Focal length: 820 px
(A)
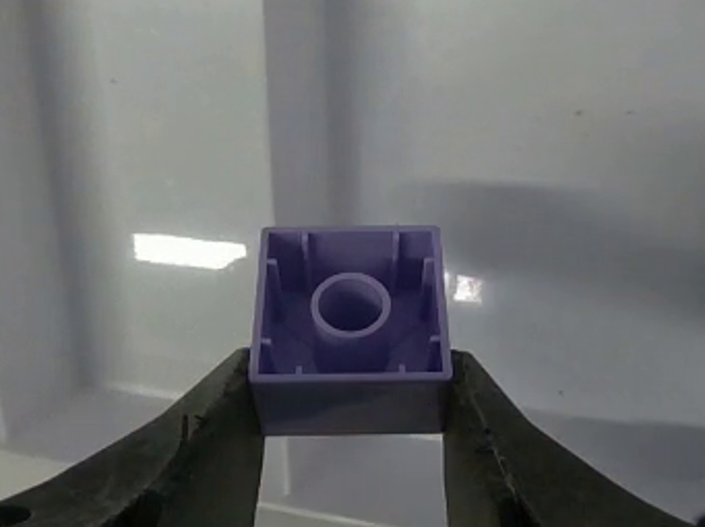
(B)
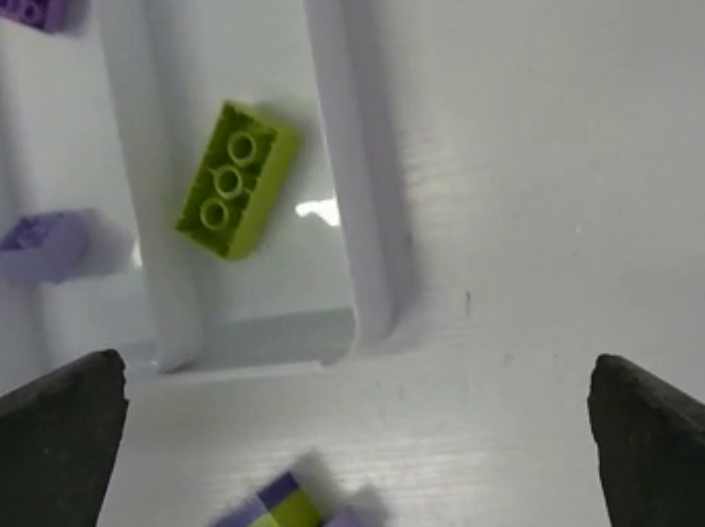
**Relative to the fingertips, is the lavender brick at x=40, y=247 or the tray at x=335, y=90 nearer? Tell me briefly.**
the tray

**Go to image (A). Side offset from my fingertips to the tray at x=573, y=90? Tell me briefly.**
For the tray at x=573, y=90: 4.5 cm to the right.

